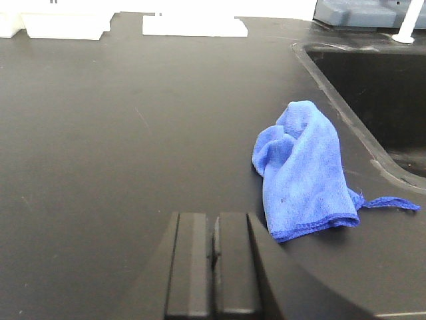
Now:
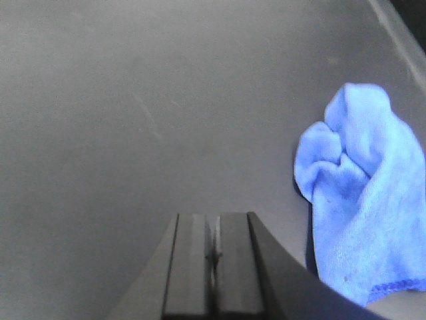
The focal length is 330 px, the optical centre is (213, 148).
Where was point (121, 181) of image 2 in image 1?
[116, 155]
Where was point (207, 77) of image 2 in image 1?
[191, 104]
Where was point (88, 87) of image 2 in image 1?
[97, 101]
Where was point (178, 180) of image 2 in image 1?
[162, 158]
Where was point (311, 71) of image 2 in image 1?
[269, 108]
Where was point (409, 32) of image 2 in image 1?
[340, 95]
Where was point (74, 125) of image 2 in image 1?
[82, 120]
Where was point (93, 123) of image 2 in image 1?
[98, 120]
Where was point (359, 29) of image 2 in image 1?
[305, 91]
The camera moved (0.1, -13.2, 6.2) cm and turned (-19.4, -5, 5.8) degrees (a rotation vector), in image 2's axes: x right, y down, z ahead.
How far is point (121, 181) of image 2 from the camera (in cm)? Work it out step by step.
Same point in image 1: (116, 155)
Lens distortion: small
Corrected for the turn = (116, 155) rotated by (19.4, 5, -5.8) degrees = (138, 50)
Parallax in y = 50 − 181 = -131 px
Pixels from centre = 50 − 148 = -98 px
Depth = (focal length × move down − pixels from centre × move ahead) ÷ parallax = (330 × (-13.2) − (-98) × 6.2) ÷ (-131) = (-4356 − (-607.6)) ÷ (-131) = -3748.4 ÷ (-131) = 28.6 cm
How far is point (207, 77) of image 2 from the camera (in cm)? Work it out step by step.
Same point in image 1: (191, 104)
Lens distortion: small
Corrected for the turn = (191, 104) rotated by (19.4, 5, -5.8) degrees = (208, -18)
Parallax in y = -18 − 77 = -95 px
Pixels from centre = -18 − 148 = -166 px
Depth = (focal length × move down − pixels from centre × move ahead) ÷ parallax = (330 × (-13.2) − (-166) × 6.2) ÷ (-95) = (-4356 − (-1029.2)) ÷ (-95) = -3326.8 ÷ (-95) = 35.0 cm
